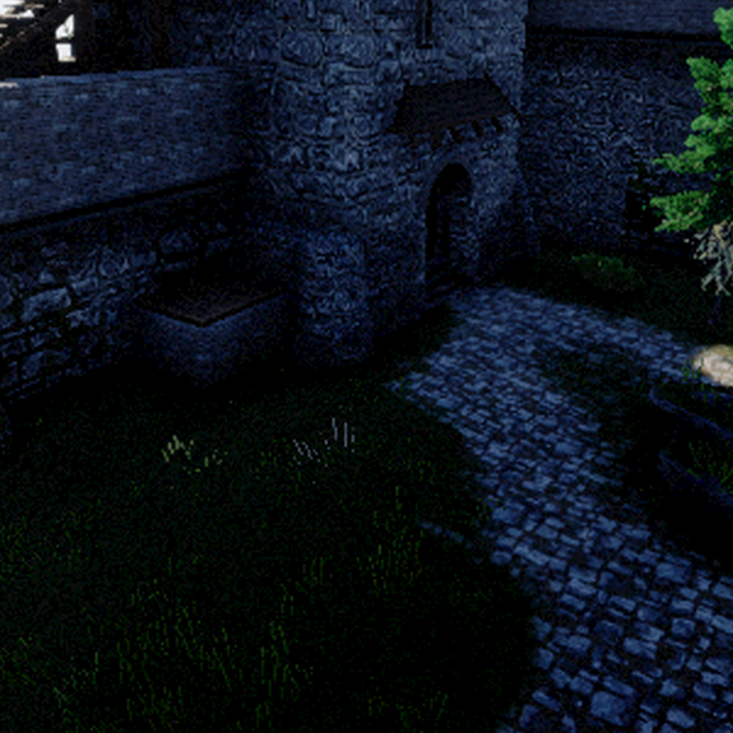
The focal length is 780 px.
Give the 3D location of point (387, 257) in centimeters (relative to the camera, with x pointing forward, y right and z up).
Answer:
(2047, 59, 299)

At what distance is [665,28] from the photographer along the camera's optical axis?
2491 cm

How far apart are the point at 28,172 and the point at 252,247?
6267 mm

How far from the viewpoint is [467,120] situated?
2099 centimetres

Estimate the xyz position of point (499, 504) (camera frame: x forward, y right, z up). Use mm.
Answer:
(13961, 2357, -2282)

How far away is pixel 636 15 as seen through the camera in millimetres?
25301

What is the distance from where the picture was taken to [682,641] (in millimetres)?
10943

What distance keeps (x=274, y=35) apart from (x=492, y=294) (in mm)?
10218

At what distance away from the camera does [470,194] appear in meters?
23.7

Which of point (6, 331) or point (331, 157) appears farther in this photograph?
point (331, 157)

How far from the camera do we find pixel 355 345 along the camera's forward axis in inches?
756

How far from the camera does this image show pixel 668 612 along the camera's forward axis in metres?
11.4

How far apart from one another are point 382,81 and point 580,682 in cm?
1376

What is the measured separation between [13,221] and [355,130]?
7677mm

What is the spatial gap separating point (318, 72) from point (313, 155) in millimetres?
2005

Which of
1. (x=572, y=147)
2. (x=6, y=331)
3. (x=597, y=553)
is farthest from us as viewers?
(x=572, y=147)

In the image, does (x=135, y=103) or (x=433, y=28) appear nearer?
(x=135, y=103)

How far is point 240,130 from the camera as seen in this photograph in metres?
19.4

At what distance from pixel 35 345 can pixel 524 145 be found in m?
20.4

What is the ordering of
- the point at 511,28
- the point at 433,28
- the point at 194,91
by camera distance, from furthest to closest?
the point at 511,28
the point at 433,28
the point at 194,91

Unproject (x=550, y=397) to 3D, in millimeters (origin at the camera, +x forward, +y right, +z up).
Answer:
(17740, 4215, -572)

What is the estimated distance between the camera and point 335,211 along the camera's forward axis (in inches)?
745

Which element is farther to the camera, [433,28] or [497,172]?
[497,172]
